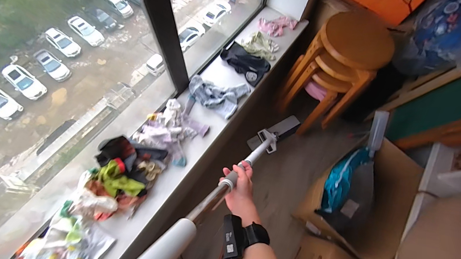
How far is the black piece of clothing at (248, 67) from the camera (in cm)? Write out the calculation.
Edges: (223, 48), (260, 81)
True span ≈ 22.6 cm
Span in the image = √((260 − 223)² + (81 − 48)²) = 50 px
Focal length ≈ 200 px
Distance from the camera = focal length × true span ÷ span in the image = 200 × 22.6 ÷ 50 = 90.4 cm
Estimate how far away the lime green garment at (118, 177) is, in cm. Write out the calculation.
Edges: (109, 161), (141, 195)
True span ≈ 15.0 cm
Span in the image = √((141 − 109)² + (195 − 161)²) = 47 px
Distance from the camera = focal length × true span ÷ span in the image = 200 × 15.0 ÷ 47 = 63.8 cm
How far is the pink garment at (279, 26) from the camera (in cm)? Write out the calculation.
Edges: (258, 24), (298, 22)
True span ≈ 20.5 cm
Span in the image = √((298 − 258)² + (24 − 22)²) = 40 px
Distance from the camera = focal length × true span ÷ span in the image = 200 × 20.5 ÷ 40 = 102.5 cm
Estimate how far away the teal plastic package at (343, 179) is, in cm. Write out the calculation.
Edges: (364, 147), (323, 211)
True span ≈ 33.8 cm
Span in the image = √((364 − 323)² + (211 − 147)²) = 76 px
Distance from the camera = focal length × true span ÷ span in the image = 200 × 33.8 ÷ 76 = 88.9 cm
